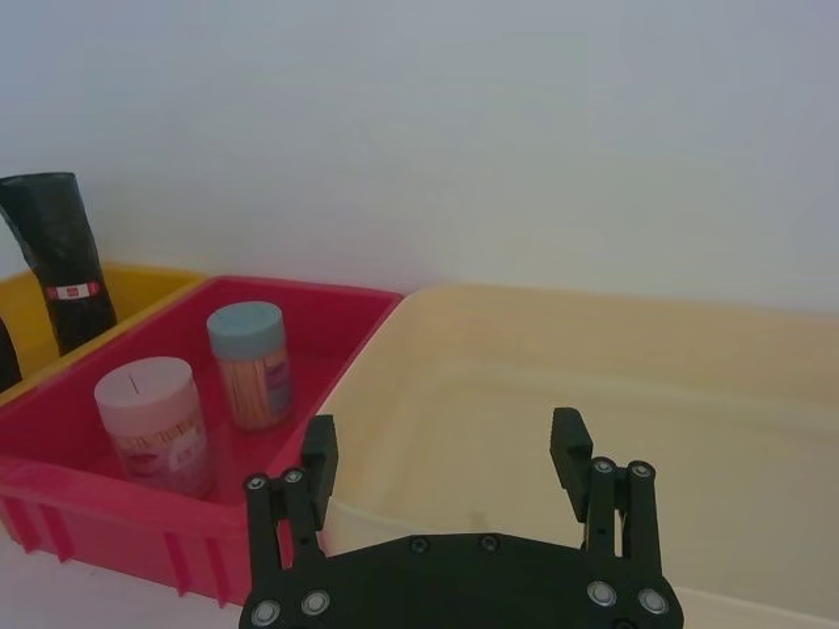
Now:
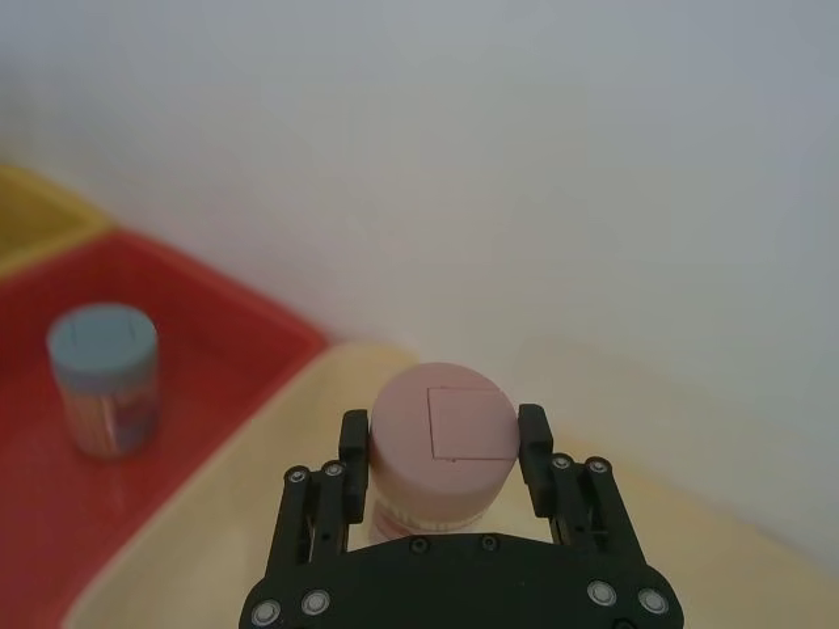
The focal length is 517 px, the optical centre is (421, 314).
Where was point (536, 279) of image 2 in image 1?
[542, 180]
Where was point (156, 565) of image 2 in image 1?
[342, 439]
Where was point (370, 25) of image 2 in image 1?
[370, 48]
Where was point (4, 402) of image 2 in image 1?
hidden
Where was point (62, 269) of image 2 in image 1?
[186, 308]
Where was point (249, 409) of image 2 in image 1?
[366, 337]
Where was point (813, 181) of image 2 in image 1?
[693, 23]
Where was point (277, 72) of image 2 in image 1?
[312, 107]
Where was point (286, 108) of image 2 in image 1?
[324, 130]
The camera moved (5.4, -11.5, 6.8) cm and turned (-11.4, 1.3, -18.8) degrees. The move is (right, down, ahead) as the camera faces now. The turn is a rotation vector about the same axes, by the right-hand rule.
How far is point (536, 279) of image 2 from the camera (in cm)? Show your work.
Match in image 1: (542, 180)
Lens distortion: small
Corrected for the turn = (542, 180) rotated by (11.4, -1.3, 18.8) degrees = (594, 115)
Shift in y = 115 - 279 = -164 px
Pixels from centre = 115 - 314 = -199 px
Depth = (focal length × move down - pixels from centre × move ahead) / shift = (517 × (-11.5) - (-199) × 6.8) / (-164) = (-5945.5 - (-1353.2)) / (-164) = -4592.3 / (-164) = 28.0 cm
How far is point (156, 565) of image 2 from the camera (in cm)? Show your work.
Match in image 1: (342, 439)
Lens distortion: small
Corrected for the turn = (342, 439) rotated by (11.4, -1.3, 18.8) degrees = (313, 303)
Shift in y = 303 - 565 = -262 px
Pixels from centre = 303 - 314 = -11 px
Depth = (focal length × move down - pixels from centre × move ahead) / shift = (517 × (-11.5) - (-11) × 6.8) / (-262) = (-5945.5 - (-74.8)) / (-262) = -5870.7 / (-262) = 22.4 cm
